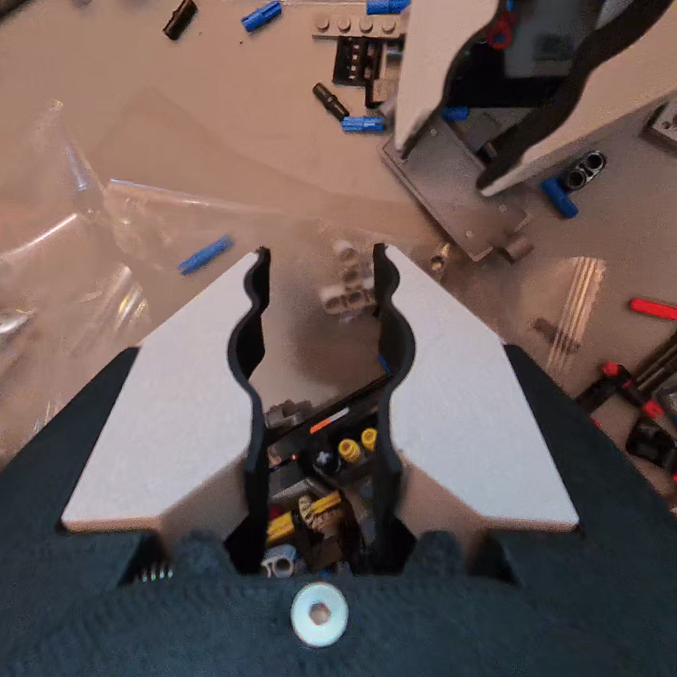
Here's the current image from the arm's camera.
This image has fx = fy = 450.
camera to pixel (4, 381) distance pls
approximately 7 inches
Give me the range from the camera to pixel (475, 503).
approximately 3 inches
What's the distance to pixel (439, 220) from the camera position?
approximately 6 inches
